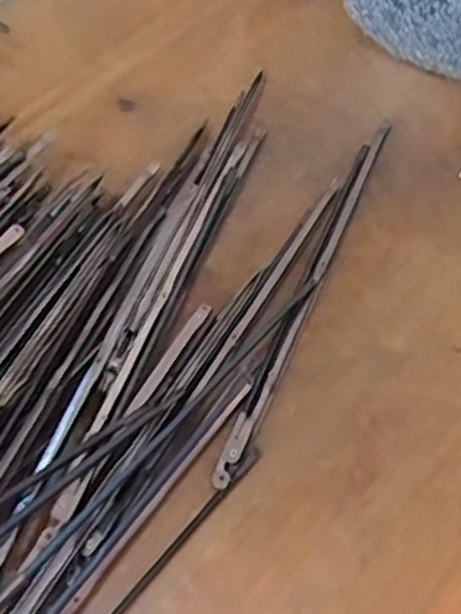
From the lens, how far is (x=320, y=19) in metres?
0.389

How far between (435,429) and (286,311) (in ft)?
0.234

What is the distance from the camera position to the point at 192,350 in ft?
0.895

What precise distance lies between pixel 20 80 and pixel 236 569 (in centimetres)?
27.2

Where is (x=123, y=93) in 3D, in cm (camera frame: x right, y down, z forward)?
(-5.3, -10.7, 36.6)

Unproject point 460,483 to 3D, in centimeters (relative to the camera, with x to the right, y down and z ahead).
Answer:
(7.9, 6.0, 24.3)

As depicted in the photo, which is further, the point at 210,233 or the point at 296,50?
the point at 296,50

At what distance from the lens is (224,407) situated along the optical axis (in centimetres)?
26.0

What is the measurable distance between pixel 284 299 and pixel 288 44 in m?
0.168

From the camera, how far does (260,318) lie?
11.04 inches

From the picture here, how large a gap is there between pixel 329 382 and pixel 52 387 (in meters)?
0.099

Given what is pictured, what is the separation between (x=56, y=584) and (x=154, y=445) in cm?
5.2

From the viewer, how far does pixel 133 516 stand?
9.59 inches

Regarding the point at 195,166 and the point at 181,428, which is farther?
the point at 195,166

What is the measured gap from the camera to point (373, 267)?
293 millimetres

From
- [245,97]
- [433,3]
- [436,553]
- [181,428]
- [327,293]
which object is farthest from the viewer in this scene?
[245,97]

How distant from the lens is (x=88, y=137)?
346 mm

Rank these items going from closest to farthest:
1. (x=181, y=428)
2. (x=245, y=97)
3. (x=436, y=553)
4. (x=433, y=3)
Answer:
1. (x=436, y=553)
2. (x=181, y=428)
3. (x=433, y=3)
4. (x=245, y=97)

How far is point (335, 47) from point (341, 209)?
0.118m

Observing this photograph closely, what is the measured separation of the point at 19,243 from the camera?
0.279 metres

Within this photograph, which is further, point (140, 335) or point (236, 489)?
point (140, 335)

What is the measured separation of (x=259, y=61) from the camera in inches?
14.52

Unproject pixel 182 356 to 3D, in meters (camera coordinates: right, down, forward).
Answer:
(-0.017, 0.018, 0.272)
